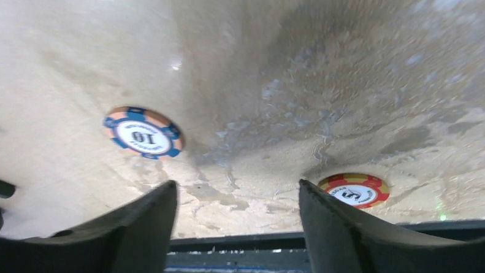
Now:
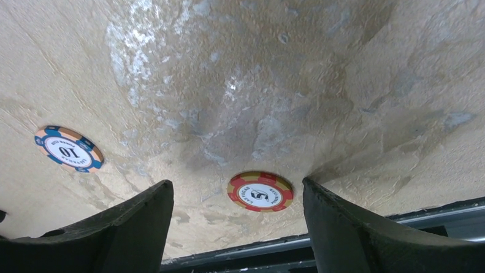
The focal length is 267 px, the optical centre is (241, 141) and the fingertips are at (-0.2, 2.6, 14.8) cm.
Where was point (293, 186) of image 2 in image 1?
[391, 188]
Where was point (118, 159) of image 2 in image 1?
[201, 148]
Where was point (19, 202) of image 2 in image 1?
[39, 178]
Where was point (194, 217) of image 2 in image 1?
[254, 206]
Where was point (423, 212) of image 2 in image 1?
out of view
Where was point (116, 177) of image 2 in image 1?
[186, 165]
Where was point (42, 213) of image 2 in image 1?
[64, 190]
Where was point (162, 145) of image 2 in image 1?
[270, 141]
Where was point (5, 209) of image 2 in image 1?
[16, 183]
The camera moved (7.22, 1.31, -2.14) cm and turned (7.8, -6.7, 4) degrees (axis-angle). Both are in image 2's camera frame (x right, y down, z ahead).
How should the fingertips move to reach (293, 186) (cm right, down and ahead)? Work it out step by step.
Match in image 1: (391, 188)
Lens distortion: small
With the camera's turn undone = (391, 188) rotated by (-7.8, 6.7, -4) degrees = (446, 219)
Disparity in x = 446 - 293 = 153 px
Pixels from centre = 446 - 241 = 205 px
Depth = (focal length * move right - pixels from centre * move ahead) / disparity = (267 * 7.22 - 205 * (-2.14)) / 153 = (1927.74 - (-438.7)) / 153 = 2366.44 / 153 = 15.5 cm
Right of the camera = (x - centre x) * depth / focal length = (293 - 241) * 15.5 / 267 = 3.0 cm
Down from the camera = (y - centre y) * depth / focal length = (186 - 141) * 15.5 / 267 = 2.6 cm
From the fingertips = (right, down, depth) - fingertips = (3.0, 2.6, 15.5) - (-0.2, 2.6, 14.8) = (3.2, 0.0, 0.7) cm
Between the fingers? maybe
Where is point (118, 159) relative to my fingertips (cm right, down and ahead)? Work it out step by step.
Match in image 1: (201, 148)
Lens distortion: small
With the camera's turn undone = (201, 148) rotated by (-7.8, 6.7, -4) degrees = (234, 186)
Disparity in x = 234 - 118 = 116 px
Pixels from centre = 234 - 241 = -7 px
Depth = (focal length * move right - pixels from centre * move ahead) / disparity = (267 * 7.22 - (-7) * (-2.14)) / 116 = (1927.74 - 14.98) / 116 = 1912.76 / 116 = 16.5 cm
Right of the camera = (x - centre x) * depth / focal length = (118 - 241) * 16.5 / 267 = -7.6 cm
Down from the camera = (y - centre y) * depth / focal length = (159 - 141) * 16.5 / 267 = 1.1 cm
From the fingertips = (right, down, depth) - fingertips = (-7.6, 1.1, 16.5) - (-0.2, 2.6, 14.8) = (-7.4, -1.5, 1.7) cm
Between the fingers? no
